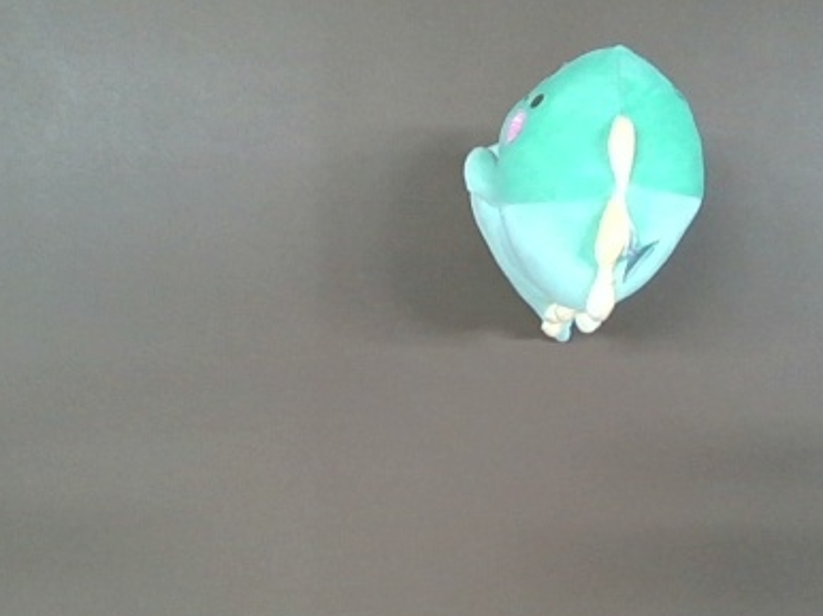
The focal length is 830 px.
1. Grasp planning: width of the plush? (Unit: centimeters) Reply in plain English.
Best guess: 11 cm.
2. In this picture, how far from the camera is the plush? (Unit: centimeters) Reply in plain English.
Close to 38 cm.
